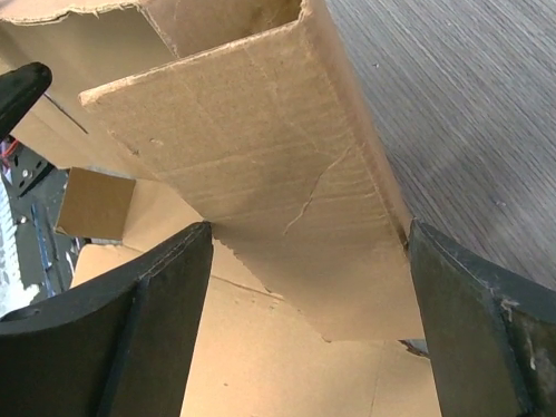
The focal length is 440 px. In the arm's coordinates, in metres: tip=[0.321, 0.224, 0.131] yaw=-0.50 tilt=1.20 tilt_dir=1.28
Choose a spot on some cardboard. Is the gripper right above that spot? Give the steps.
Cardboard: pixel (193, 40)
Where the gripper would land: (306, 229)
Error right in the picture ≈ 0.003 m
Error up in the picture ≈ 0.036 m
Picture right, in the arm's axes = (cos(yaw), sin(yaw)) = (cos(-0.50), sin(-0.50)) = (0.878, -0.479)
Picture up, in the arm's axes = (-sin(yaw), cos(yaw)) = (0.479, 0.878)
Move = error right × picture right + error up × picture up = 0.003 × (0.878, -0.479) + 0.036 × (0.479, 0.878) = (0.020, 0.030) m
Target = tip + move = (0.321, 0.224) + (0.020, 0.030) = (0.341, 0.254) m
Length of the move = √(0.020² + 0.030²) = 0.036 m
Lined up (within 0.02 m)? 0.036 ≥ 0.02, so no
